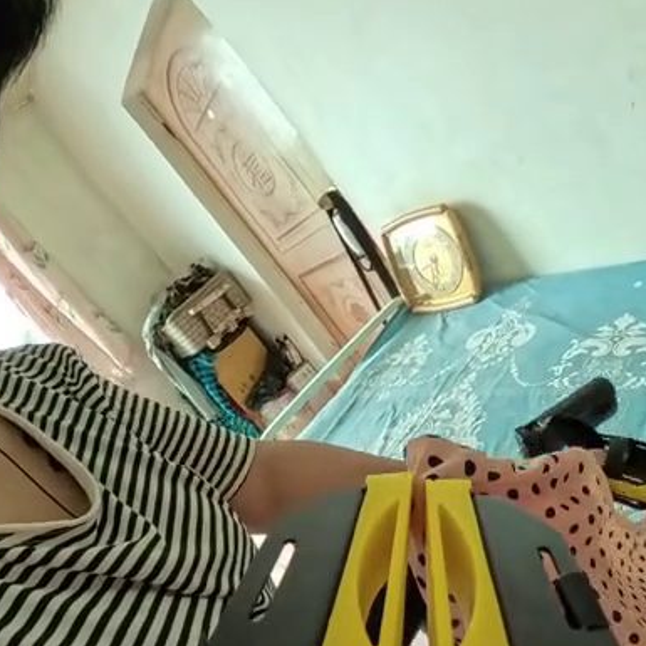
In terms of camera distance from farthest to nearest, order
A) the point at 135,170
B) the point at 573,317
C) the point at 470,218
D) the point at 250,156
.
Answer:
the point at 135,170
the point at 250,156
the point at 470,218
the point at 573,317

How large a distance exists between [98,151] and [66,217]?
588 mm

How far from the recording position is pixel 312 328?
3.043 meters

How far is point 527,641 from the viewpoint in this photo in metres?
0.058

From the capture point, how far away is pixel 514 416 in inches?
38.58

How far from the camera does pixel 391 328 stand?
196.5 centimetres

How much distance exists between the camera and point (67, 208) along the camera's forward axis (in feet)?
12.244

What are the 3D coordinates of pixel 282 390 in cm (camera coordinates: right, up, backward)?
(-27.6, -43.9, -321.1)

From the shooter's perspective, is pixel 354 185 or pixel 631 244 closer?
pixel 631 244

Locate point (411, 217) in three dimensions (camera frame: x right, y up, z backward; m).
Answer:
(0.318, 0.407, -1.792)

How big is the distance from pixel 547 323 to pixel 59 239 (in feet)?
12.239

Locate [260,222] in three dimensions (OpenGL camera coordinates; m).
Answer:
(-0.370, 0.604, -2.877)

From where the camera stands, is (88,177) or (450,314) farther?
(88,177)

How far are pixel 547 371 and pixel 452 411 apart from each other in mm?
266

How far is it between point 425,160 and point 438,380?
0.808 meters

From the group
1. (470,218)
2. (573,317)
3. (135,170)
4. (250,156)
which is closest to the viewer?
(573,317)

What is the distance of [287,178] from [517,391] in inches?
68.56

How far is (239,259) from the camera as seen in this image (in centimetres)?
311.2

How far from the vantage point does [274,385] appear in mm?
3185

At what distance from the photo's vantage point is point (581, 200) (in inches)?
51.50

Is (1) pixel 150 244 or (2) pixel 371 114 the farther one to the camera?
(1) pixel 150 244

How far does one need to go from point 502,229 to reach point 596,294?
455mm

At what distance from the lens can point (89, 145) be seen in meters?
3.546
